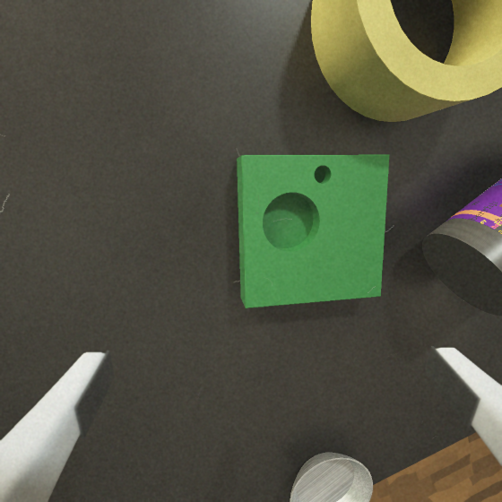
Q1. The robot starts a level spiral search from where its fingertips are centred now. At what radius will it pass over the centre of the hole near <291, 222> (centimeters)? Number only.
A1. 4

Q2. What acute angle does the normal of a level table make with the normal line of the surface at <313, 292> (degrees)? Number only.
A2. 0

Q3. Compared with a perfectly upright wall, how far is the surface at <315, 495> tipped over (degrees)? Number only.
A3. 90

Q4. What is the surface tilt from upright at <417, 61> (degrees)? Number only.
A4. 90

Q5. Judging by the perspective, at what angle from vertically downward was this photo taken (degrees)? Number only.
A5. 15

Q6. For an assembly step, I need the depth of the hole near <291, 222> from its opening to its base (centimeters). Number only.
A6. 1

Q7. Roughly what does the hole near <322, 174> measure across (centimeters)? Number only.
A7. 1

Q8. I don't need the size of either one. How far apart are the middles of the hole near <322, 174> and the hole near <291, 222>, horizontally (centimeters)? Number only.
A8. 3

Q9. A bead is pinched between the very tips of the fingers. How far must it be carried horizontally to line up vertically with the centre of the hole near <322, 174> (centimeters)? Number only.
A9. 7

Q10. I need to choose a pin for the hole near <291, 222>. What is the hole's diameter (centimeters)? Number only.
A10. 3

